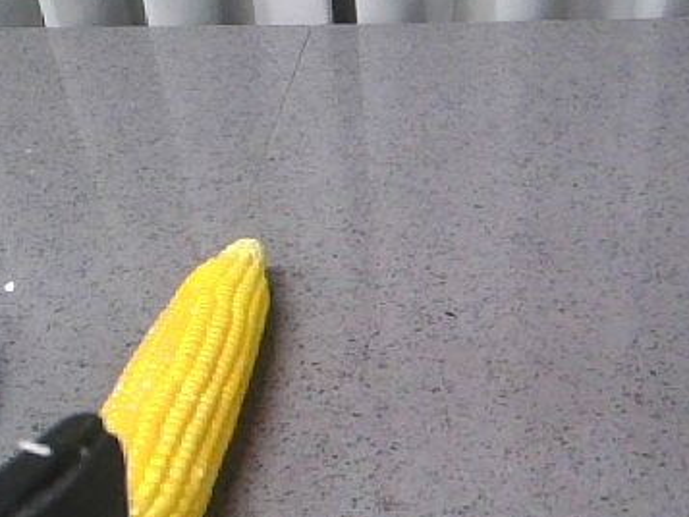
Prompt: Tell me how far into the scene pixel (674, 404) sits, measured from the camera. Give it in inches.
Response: Roughly 16 inches.

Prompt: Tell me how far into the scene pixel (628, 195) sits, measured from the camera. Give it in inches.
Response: Roughly 21 inches.

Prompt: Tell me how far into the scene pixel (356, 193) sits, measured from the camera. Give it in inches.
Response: Roughly 22 inches.

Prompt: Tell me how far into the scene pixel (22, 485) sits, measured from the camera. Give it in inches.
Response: Roughly 4 inches.

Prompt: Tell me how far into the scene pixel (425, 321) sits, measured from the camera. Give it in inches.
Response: Roughly 18 inches.

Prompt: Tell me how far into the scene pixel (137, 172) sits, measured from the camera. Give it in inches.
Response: Roughly 24 inches.

